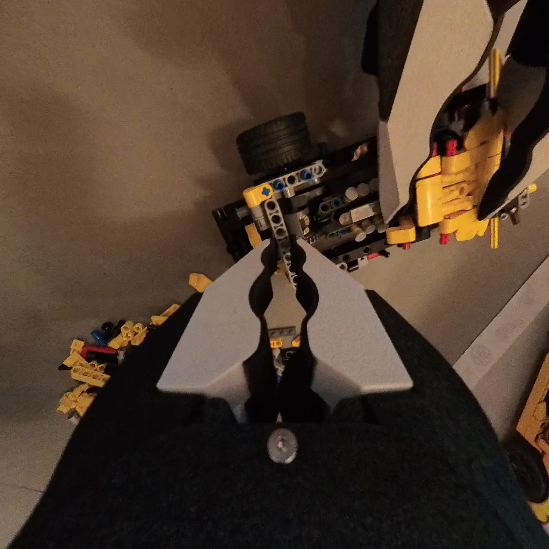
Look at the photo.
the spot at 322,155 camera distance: 15.7 centimetres
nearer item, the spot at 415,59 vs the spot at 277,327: the spot at 415,59
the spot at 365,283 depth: 22.8 centimetres
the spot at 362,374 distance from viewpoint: 6.6 centimetres
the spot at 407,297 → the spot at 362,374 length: 19.8 centimetres
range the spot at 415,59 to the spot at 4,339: 34.1 centimetres
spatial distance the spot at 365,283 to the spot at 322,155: 12.1 centimetres
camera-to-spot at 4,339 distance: 23.3 centimetres
